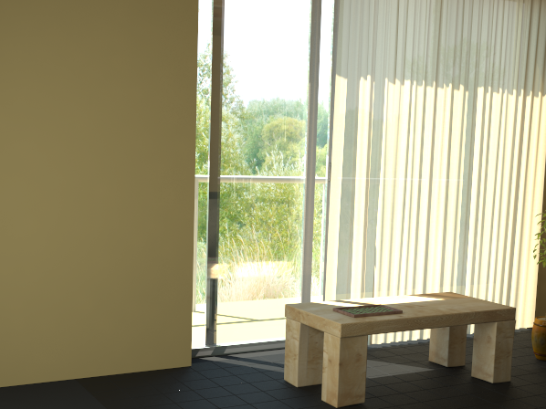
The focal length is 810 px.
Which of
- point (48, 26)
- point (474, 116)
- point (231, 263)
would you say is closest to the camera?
point (48, 26)

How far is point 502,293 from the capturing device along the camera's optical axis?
5422 millimetres

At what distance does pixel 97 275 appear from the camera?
13.4 feet

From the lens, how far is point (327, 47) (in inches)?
193

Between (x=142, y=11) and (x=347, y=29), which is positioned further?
(x=347, y=29)

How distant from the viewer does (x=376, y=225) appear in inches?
192

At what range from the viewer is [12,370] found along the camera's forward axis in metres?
3.92

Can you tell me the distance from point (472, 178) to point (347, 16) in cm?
137

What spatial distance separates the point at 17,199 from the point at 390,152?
218cm

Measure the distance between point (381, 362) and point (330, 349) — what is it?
90 centimetres

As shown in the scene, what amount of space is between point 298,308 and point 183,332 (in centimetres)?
70

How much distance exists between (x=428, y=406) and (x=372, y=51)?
2108mm

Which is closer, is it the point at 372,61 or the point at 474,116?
the point at 372,61

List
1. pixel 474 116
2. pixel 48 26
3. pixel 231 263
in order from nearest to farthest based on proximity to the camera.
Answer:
pixel 48 26 → pixel 231 263 → pixel 474 116

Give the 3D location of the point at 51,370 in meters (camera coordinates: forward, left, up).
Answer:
(4.02, 1.10, -0.83)

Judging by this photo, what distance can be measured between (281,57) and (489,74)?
144cm

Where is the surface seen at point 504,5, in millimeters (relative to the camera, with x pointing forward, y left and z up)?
(5236, -1485, 1276)

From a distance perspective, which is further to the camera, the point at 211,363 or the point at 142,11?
the point at 211,363

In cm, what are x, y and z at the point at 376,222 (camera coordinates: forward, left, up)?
(488, -63, -11)

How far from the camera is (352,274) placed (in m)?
4.82

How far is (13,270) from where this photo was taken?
3.90m

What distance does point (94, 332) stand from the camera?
411 cm

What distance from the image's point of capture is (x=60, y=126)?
396 cm
